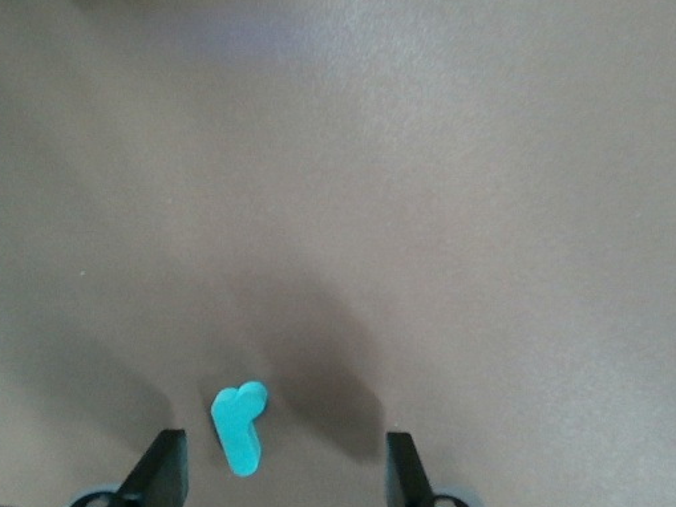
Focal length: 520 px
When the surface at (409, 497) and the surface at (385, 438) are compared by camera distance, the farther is the surface at (385, 438).
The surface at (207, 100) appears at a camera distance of 5.8 inches.
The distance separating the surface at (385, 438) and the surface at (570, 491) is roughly 2.5 inches.
